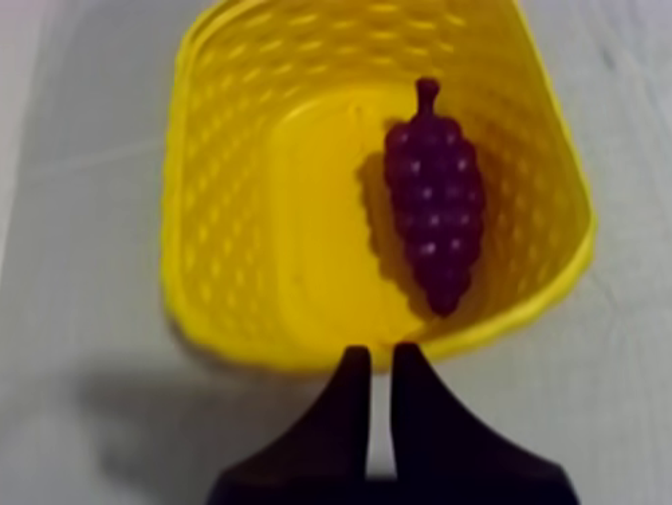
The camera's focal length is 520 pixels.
<question>Estimate the distance between the camera and the yellow basket at pixel column 205, row 215. Measure in inches. Reply in plain English.</question>
<answer>The camera is separated from the yellow basket at pixel column 205, row 215 by 10.9 inches.</answer>
<question>Estimate the distance between the camera and the point at column 488, row 181. Measure in inches. Reply in plain English.</question>
<answer>The camera is separated from the point at column 488, row 181 by 12.1 inches.</answer>
<question>Estimate the distance between the camera and the point at column 91, row 87. Measure in inches. Reply in plain English.</question>
<answer>The camera is separated from the point at column 91, row 87 by 17.1 inches.</answer>
<question>Estimate the distance between the camera and the point at column 620, row 461. Measure in inches. Reply in plain English.</question>
<answer>The camera is separated from the point at column 620, row 461 by 10.2 inches.</answer>
<question>Estimate the distance between the camera and the point at column 558, row 455. Measure in inches. Reply in plain English.</question>
<answer>The camera is separated from the point at column 558, row 455 by 10.6 inches.</answer>
